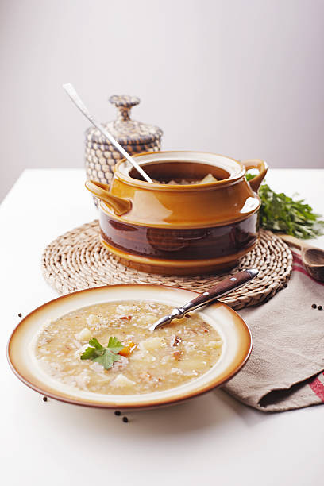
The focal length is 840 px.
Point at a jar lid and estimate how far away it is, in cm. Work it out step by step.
Pixel: (125, 125)
Endpoints: (89, 127), (160, 129)
Size in pixels = sqrt((160 - 89)^2 + (129 - 127)^2) = 71 px
Physical size: about 11.7 cm
Distance from the camera = focal length * physical size / size in pixels = 840 * 11.7 / 71 = 138.4 cm
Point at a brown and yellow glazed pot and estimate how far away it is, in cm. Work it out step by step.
Pixel: (181, 213)
Endpoints: (100, 217), (259, 206)
Size in pixels = sqrt((259 - 100)^2 + (217 - 206)^2) = 159 px
Physical size: about 21.8 cm
Distance from the camera = focal length * physical size / size in pixels = 840 * 21.8 / 159 = 115.2 cm
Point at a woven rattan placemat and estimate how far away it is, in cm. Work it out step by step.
Pixel: (106, 270)
Endpoints: (44, 260), (289, 275)
Size in pixels = sqrt((289 - 44)^2 + (275 - 260)^2) = 245 px
Physical size: about 35.2 cm
Distance from the camera = focal length * physical size / size in pixels = 840 * 35.2 / 245 = 120.7 cm
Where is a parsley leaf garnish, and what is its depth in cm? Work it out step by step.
Pixel: (103, 352)
Endpoints: (81, 354), (122, 349)
Size in pixels = sqrt((122 - 81)^2 + (354 - 349)^2) = 41 px
Physical size: about 4.6 cm
Distance from the camera = focal length * physical size / size in pixels = 840 * 4.6 / 41 = 94.2 cm
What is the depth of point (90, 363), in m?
0.913
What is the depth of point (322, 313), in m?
1.078
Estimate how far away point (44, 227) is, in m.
1.390
